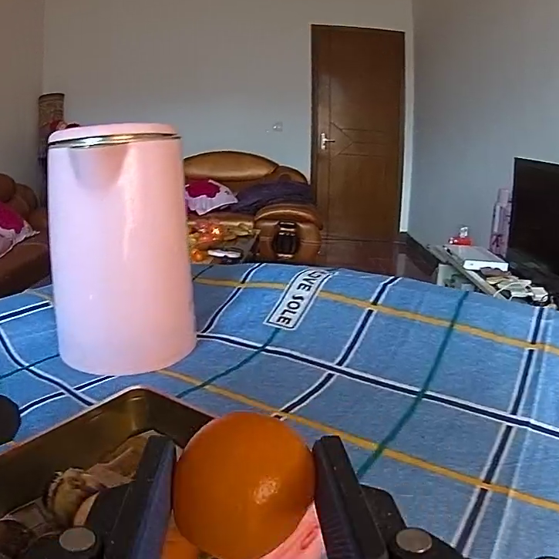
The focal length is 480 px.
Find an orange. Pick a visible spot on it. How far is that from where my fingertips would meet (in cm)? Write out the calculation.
Where the fingertips would meet: pixel (243, 457), depth ≈ 12.9 cm
Orange: pixel (244, 476), depth ≈ 10.7 cm
Forward = object depth − fingertip depth = 10.7 − 12.9 = -2.2 cm
Right of the fingertips ≈ 0.0 cm
Down from the fingertips ≈ -0.2 cm
Straight-line distance = √(forward² + right² + down²) = √((-2.2)² + 0.0² + (-0.2)²) = 2.2 cm
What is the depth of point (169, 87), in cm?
390.7
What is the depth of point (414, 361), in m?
0.383
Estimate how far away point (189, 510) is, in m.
0.110
